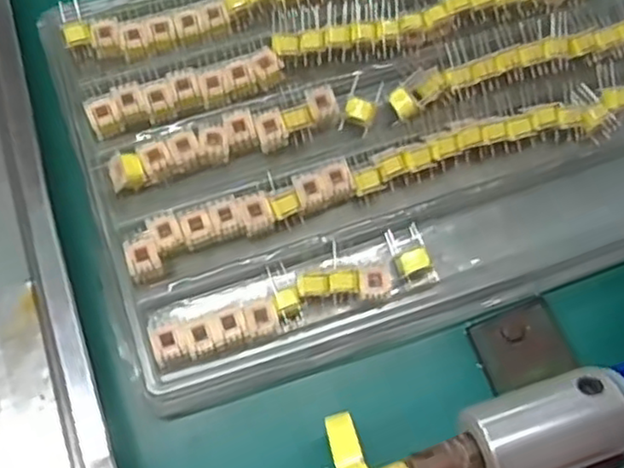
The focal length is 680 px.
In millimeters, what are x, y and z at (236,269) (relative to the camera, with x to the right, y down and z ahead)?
(-34, 16, 303)

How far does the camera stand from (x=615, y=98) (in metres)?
0.34

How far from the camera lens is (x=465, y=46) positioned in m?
0.35

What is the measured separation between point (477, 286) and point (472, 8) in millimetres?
143

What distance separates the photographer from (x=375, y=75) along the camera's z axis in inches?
13.27

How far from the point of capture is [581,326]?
0.39m

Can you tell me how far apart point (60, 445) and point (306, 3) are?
0.785 ft

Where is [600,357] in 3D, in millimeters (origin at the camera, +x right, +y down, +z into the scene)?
(157, 67, 380)

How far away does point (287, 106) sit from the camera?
0.32 m

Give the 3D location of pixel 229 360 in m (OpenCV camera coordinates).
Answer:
(-0.036, 0.054, 0.294)

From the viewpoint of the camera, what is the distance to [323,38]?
0.34 meters

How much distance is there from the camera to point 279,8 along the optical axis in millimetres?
342

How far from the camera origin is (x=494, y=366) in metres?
0.32

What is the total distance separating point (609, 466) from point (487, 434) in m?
0.16

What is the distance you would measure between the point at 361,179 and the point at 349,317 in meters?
0.06

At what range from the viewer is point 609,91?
0.34 meters
